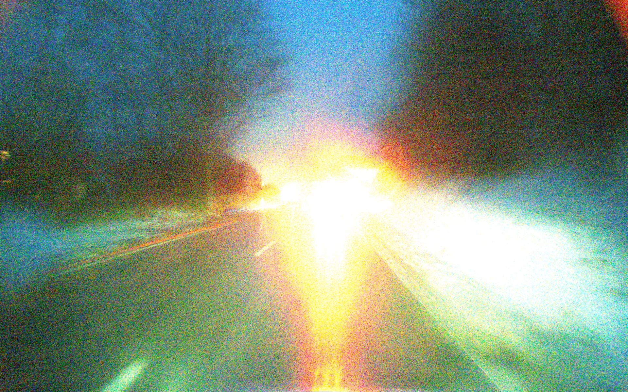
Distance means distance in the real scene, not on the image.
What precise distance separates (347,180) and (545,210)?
6229cm

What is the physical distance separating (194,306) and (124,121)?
60.0 ft

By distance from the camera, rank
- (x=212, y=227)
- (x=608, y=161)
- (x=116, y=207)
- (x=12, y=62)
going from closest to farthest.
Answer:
(x=608, y=161) < (x=12, y=62) < (x=116, y=207) < (x=212, y=227)

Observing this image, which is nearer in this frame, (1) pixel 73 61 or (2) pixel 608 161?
(2) pixel 608 161

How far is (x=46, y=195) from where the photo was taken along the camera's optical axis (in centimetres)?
1616

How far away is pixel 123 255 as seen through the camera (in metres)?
12.0

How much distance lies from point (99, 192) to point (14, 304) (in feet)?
47.0

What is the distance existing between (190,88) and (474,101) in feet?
45.4

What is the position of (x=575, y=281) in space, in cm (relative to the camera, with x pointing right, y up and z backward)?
(393, -129, -808)

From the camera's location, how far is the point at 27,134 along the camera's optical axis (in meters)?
16.7

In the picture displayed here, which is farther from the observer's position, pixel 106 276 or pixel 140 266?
pixel 140 266

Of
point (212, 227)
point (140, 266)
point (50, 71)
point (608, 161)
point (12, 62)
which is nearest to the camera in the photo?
point (140, 266)

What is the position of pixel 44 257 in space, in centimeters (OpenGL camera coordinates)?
(-589, -132, -1134)

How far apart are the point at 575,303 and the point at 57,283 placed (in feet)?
25.9

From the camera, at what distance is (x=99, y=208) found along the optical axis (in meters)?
20.6

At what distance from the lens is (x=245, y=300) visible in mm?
7319

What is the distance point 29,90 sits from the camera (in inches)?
686

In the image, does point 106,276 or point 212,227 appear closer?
point 106,276

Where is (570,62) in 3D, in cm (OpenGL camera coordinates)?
(617, 306, -1296)

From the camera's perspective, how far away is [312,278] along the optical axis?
956 centimetres

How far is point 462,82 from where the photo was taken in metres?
23.8

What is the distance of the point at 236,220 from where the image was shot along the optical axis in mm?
27510

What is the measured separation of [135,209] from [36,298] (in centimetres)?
1844
